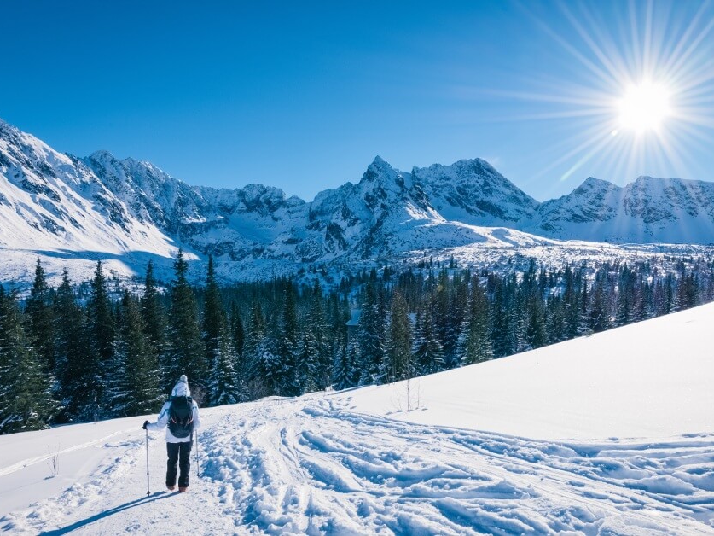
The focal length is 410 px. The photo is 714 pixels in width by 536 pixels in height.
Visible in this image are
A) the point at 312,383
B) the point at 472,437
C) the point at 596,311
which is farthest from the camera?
the point at 596,311

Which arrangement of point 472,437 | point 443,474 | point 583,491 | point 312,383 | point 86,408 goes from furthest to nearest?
1. point 312,383
2. point 86,408
3. point 472,437
4. point 443,474
5. point 583,491

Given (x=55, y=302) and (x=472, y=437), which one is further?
(x=55, y=302)

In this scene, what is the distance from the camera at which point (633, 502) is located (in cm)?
521

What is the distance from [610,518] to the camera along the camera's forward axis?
4.88 meters

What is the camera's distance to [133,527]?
251 inches

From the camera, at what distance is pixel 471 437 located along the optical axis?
8760 millimetres

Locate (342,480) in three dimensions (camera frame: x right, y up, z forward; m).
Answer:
(-0.24, -3.92, 7.52)

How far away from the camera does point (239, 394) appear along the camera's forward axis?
1463 inches

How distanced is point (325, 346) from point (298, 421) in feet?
140

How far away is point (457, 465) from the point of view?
285 inches

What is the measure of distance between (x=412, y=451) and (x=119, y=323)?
1469 inches

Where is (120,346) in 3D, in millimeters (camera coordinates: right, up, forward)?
(-18536, -6253, 33226)

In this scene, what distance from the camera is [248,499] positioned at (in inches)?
283

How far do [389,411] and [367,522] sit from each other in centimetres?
729

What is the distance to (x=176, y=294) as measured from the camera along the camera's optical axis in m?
38.2

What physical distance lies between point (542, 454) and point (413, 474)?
7.77 feet

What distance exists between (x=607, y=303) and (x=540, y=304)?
1392 cm

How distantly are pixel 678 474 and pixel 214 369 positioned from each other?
37.3 m

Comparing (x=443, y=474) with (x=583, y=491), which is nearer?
(x=583, y=491)

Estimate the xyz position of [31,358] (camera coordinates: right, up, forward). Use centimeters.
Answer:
(-2096, -591, 2757)

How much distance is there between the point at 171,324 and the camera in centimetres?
4026

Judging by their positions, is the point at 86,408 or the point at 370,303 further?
the point at 370,303
